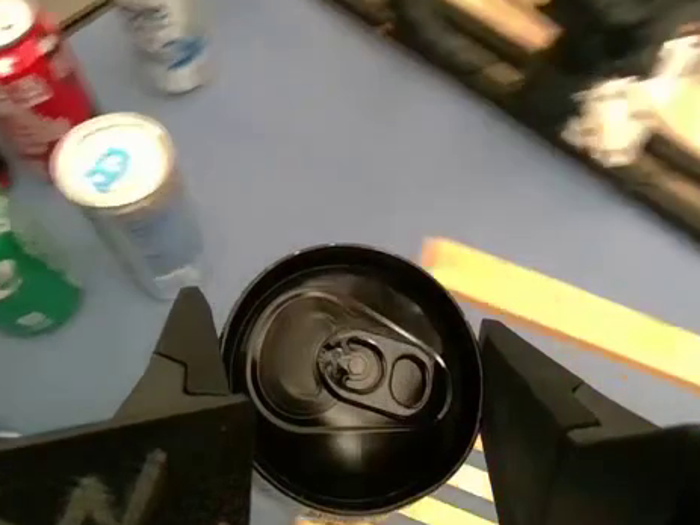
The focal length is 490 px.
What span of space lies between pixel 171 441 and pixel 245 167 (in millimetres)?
368

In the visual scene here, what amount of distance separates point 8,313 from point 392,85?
0.361 meters

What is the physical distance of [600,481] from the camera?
0.061m

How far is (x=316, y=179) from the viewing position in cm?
40.8

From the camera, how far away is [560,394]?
8.0cm

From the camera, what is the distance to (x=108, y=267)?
35.1 cm

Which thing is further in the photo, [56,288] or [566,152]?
[566,152]

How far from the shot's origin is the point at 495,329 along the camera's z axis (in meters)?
0.103

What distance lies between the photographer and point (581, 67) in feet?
1.277

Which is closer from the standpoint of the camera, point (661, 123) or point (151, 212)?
point (151, 212)

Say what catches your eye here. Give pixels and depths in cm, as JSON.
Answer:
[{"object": "black-topped can", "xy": [350, 377], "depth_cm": 10.4}]

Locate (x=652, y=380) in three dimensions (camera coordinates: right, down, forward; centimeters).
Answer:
(22.9, 8.9, 37.1)

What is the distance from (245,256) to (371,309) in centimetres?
27.2

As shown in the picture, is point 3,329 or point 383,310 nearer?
point 383,310

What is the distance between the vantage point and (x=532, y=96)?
43.8 cm

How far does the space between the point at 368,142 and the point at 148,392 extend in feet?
1.260

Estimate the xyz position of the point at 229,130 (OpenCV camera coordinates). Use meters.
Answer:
(-0.103, -0.112, 0.416)

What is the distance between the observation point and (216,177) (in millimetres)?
395
